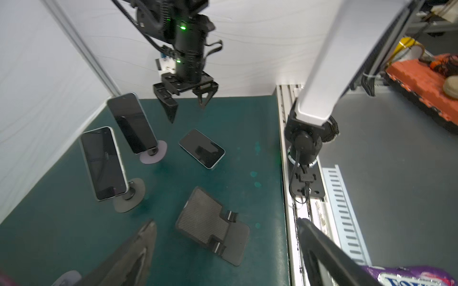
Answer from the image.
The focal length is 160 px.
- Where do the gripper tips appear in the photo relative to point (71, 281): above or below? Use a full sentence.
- In the photo, the gripper tips are above point (71, 281).
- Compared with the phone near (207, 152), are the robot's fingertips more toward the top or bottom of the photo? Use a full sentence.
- The robot's fingertips are nearer the bottom of the photo than the phone near (207, 152).
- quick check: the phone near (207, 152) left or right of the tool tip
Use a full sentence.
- Relative to the gripper, the phone near (207, 152) is on the left.
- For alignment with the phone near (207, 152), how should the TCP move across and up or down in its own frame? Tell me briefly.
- Move 55mm left and 156mm down.
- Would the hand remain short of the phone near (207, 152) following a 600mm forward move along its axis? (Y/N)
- N
